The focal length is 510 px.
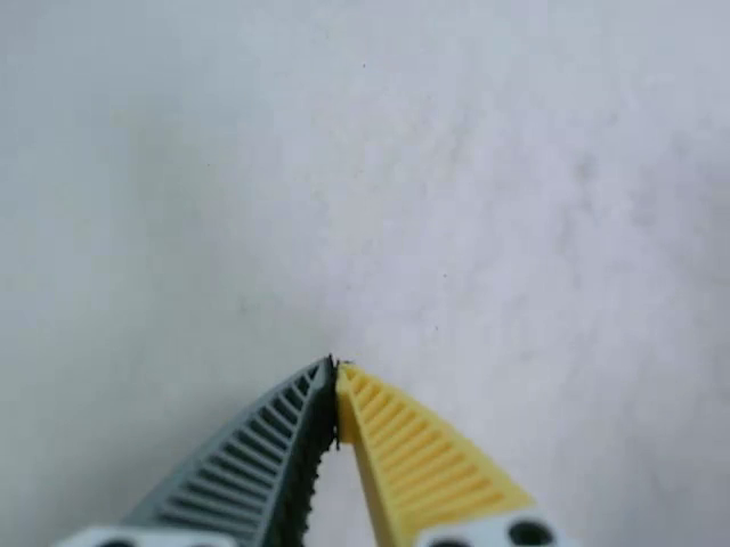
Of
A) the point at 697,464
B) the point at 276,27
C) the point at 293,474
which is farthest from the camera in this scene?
the point at 276,27

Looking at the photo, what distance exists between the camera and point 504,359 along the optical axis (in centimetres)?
15.5

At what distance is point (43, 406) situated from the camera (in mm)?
155

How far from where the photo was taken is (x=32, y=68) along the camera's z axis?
19.6 cm

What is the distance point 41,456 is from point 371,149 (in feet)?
0.458

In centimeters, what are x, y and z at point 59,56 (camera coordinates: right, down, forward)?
(-11.8, -8.4, 19.8)

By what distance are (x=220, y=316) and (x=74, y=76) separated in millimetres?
113

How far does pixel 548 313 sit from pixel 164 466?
12.2cm

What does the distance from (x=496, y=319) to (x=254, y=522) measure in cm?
10.1

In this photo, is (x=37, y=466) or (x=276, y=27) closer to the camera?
(x=37, y=466)

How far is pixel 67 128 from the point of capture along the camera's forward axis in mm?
187

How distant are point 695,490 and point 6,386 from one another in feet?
0.666

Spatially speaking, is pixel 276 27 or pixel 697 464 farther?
pixel 276 27

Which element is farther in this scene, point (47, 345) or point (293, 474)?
point (47, 345)

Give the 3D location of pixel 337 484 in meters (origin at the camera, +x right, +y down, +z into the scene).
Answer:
(-0.008, 0.059, 0.145)

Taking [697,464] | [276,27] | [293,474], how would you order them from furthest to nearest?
[276,27], [697,464], [293,474]

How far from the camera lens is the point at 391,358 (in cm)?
15.6

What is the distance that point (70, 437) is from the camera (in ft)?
0.497

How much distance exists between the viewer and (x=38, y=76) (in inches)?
7.67

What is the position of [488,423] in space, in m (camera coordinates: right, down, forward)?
(0.035, 0.043, 0.149)

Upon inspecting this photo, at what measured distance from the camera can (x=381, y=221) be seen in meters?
0.170

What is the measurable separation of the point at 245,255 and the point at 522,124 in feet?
0.347

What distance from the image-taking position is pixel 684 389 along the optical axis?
0.495ft
